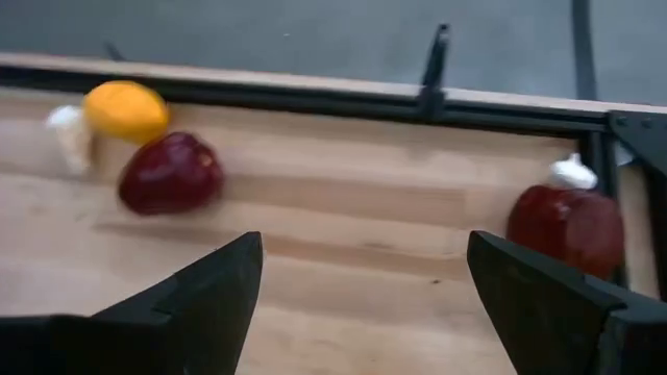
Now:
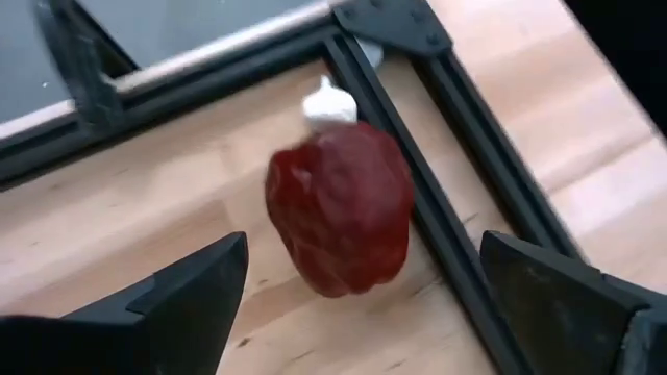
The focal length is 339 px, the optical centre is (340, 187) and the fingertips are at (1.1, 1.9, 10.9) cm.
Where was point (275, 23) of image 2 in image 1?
[563, 105]
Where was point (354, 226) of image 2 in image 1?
[578, 253]
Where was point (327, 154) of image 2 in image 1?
[588, 205]
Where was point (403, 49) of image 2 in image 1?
[650, 165]
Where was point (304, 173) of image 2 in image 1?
[565, 207]
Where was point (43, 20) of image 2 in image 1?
[438, 41]
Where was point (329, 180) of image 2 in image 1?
[579, 219]
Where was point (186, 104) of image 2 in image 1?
[476, 124]
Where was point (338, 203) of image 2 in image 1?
[578, 235]
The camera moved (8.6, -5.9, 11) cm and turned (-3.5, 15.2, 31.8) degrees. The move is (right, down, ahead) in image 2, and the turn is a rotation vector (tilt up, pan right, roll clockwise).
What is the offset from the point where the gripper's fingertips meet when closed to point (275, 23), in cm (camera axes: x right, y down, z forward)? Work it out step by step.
Same point in image 1: (563, 105)
Lens distortion: small
Corrected for the turn = (563, 105) rotated by (3.5, -15.2, -31.8) degrees = (386, 19)
Parallax in x = 386 - 275 = 111 px
Pixels from centre = 386 - 340 = 46 px
Depth = (focal length * move right - pixels from centre * move ahead) / parallax = (339 * 8.6 - 46 * 11) / 111 = (2915.4 - 506) / 111 = 2409.4 / 111 = 21.7 cm
Right of the camera = (x - centre x) * depth / focal length = (275 - 340) * 21.7 / 339 = -4.2 cm
Down from the camera = (y - centre y) * depth / focal length = (23 - 187) * 21.7 / 339 = -10.5 cm
From the fingertips = (right, down, depth) - fingertips = (-4.2, -10.5, 21.7) - (1.1, 1.9, 10.9) = (-5.3, -12.4, 10.8) cm
Is that point where the fingertips would close? no
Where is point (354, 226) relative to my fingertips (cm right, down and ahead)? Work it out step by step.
Same point in image 1: (578, 253)
Lens distortion: small
Corrected for the turn = (578, 253) rotated by (3.5, -15.2, -31.8) degrees = (460, 131)
Parallax in x = 460 - 354 = 106 px
Pixels from centre = 460 - 340 = 120 px
Depth = (focal length * move right - pixels from centre * move ahead) / parallax = (339 * 8.6 - 120 * 11) / 106 = (2915.4 - 1320) / 106 = 1595.4 / 106 = 15.1 cm
Right of the camera = (x - centre x) * depth / focal length = (354 - 340) * 15.1 / 339 = 0.6 cm
Down from the camera = (y - centre y) * depth / focal length = (226 - 187) * 15.1 / 339 = 1.7 cm
From the fingertips = (right, down, depth) - fingertips = (0.6, 1.7, 15.1) - (1.1, 1.9, 10.9) = (-0.5, -0.2, 4.2) cm
Is that point where the fingertips would close? no
